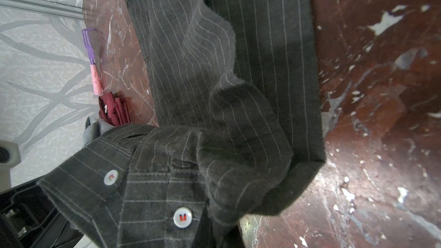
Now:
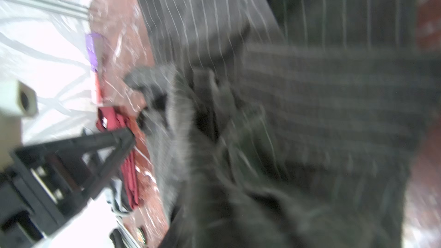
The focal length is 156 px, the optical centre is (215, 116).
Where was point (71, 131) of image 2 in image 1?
[77, 122]
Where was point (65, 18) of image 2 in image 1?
[63, 19]
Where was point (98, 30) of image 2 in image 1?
[91, 25]
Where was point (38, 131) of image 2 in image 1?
[48, 124]
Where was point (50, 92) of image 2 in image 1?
[55, 88]
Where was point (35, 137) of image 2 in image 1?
[46, 129]
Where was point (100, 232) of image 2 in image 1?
hidden
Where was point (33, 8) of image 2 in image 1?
[34, 12]
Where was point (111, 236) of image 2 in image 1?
hidden
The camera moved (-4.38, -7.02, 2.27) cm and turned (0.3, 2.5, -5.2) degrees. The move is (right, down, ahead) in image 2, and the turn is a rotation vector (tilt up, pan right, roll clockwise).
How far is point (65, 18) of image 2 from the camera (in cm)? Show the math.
Same point in image 1: (63, 19)
Lens distortion: small, but non-square pixels can throw off triangulation
Depth ≈ 53.6 cm
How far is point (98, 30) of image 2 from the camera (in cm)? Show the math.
Same point in image 1: (91, 25)
Lens distortion: small, but non-square pixels can throw off triangulation
Depth ≈ 46.9 cm
